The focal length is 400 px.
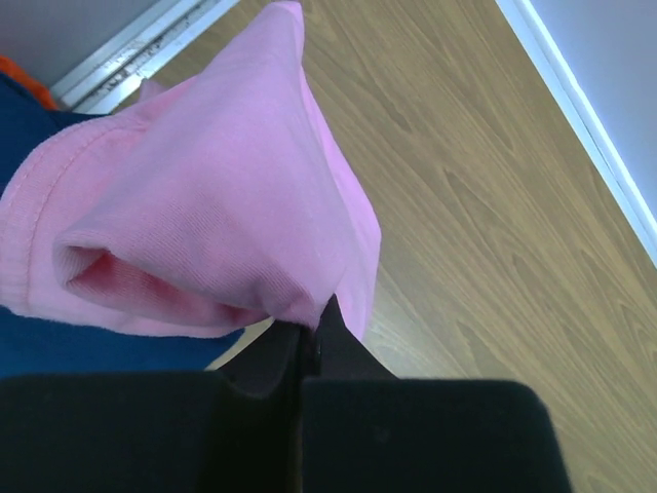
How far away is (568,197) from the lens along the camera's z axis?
0.438 metres

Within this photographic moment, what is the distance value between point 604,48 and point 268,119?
40.4 cm

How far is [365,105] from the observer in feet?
1.197

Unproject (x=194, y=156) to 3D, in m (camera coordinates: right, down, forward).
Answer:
(-0.039, -0.027, 0.113)

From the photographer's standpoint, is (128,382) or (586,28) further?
(586,28)

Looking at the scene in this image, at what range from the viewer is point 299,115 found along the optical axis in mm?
145

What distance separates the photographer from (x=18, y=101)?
223mm

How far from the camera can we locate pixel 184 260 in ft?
0.347

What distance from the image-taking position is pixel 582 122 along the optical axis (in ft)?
1.410

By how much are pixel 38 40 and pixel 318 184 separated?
263 millimetres

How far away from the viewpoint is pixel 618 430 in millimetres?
508

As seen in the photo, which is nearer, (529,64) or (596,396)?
(529,64)

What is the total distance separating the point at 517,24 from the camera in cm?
39.5

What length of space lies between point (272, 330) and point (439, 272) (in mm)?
328

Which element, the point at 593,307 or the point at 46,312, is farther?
the point at 593,307

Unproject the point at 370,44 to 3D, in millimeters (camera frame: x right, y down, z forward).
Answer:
(35, -185, 358)

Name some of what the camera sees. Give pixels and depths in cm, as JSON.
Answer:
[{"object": "bright pink t-shirt", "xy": [226, 205], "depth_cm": 11.3}]

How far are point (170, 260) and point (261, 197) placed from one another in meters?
0.032
